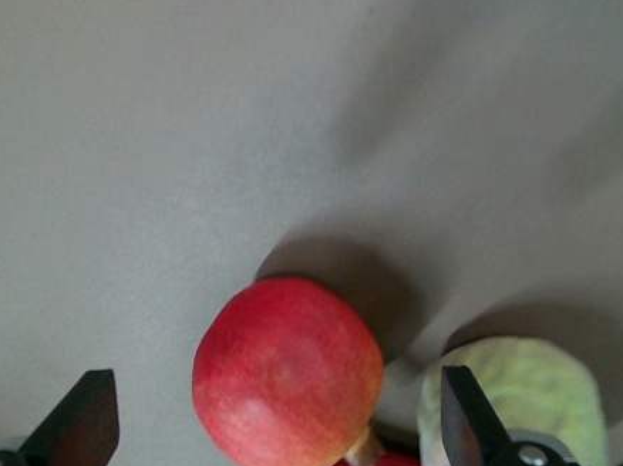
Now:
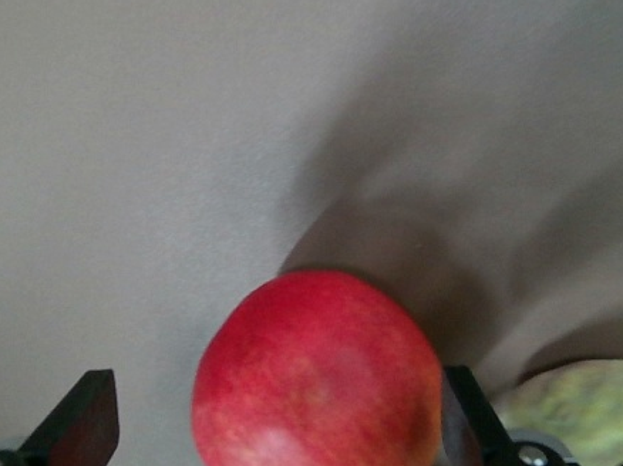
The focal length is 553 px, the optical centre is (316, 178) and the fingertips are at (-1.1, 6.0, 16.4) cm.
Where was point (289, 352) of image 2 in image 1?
[261, 344]
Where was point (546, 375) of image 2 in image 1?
[458, 350]
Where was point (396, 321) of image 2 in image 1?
[341, 317]
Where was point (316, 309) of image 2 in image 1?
[281, 310]
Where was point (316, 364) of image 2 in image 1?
[281, 352]
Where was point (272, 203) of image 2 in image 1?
[249, 224]
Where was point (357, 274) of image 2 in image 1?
[317, 278]
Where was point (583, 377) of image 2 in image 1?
[482, 350]
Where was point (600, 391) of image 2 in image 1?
[491, 361]
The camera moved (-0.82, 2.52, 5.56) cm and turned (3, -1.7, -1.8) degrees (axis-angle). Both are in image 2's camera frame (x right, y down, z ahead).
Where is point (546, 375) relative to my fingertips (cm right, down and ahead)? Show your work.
In image 1: (458, 350)
Lens distortion: small
With the camera's turn undone = (458, 350) rotated by (-3, 1.7, 1.8) degrees = (472, 389)
Parallax in x = 472 − 546 = -74 px
Pixels from centre = 472 − 316 = 156 px
Depth = (focal length × move right − pixels from centre × move ahead) ÷ parallax = (553 × (-0.82) − 156 × 5.56) ÷ (-74) = (-453.46 − 867.36) ÷ (-74) = -1320.82 ÷ (-74) = 17.8 cm
Right of the camera = (x − centre x) × depth ÷ focal length = (546 − 316) × 17.8 ÷ 553 = 7.4 cm
Down from the camera = (y − centre y) × depth ÷ focal length = (375 − 178) × 17.8 ÷ 553 = 6.3 cm
From the fingertips = (right, down, depth) − fingertips = (7.4, 6.3, 17.8) − (-1.1, 6.0, 16.4) = (8.5, 0.3, 1.4) cm
Would the fingertips close on that exact spot? no
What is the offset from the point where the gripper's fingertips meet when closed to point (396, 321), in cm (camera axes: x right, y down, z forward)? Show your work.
In image 1: (341, 317)
Lens distortion: small
With the camera's turn undone = (341, 317) rotated by (-3, 1.7, 1.8) degrees = (353, 349)
Parallax in x = 353 − 396 = -43 px
Pixels from centre = 353 − 316 = 37 px
Depth = (focal length × move right − pixels from centre × move ahead) ÷ parallax = (553 × (-0.82) − 37 × 5.56) ÷ (-43) = (-453.46 − 205.72) ÷ (-43) = -659.18 ÷ (-43) = 15.3 cm
Right of the camera = (x − centre x) × depth ÷ focal length = (396 − 316) × 15.3 ÷ 553 = 2.2 cm
Down from the camera = (y − centre y) × depth ÷ focal length = (321 − 178) × 15.3 ÷ 553 = 4.0 cm
From the fingertips = (right, down, depth) − fingertips = (2.2, 4.0, 15.3) − (-1.1, 6.0, 16.4) = (3.3, -2.0, -1.1) cm
Would the fingertips close on that exact spot? no
